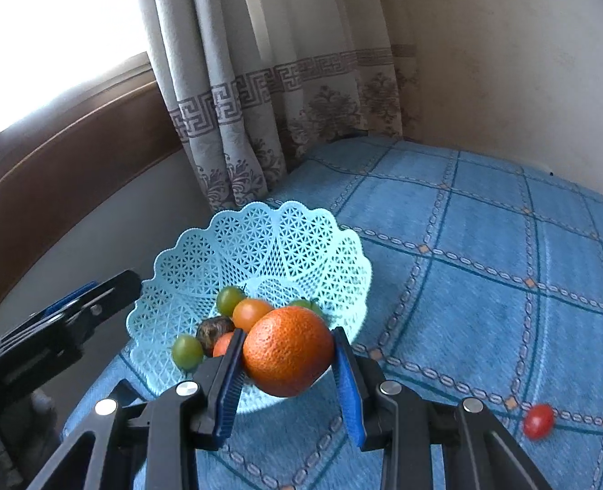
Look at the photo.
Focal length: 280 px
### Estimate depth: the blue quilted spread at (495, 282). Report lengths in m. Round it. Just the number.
0.23

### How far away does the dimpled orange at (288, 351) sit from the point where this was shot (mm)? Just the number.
94

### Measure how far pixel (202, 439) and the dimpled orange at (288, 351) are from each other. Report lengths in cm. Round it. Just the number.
4

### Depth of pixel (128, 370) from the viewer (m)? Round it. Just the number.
0.23

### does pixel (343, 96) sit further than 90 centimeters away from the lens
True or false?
false

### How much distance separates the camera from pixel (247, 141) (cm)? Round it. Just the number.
32

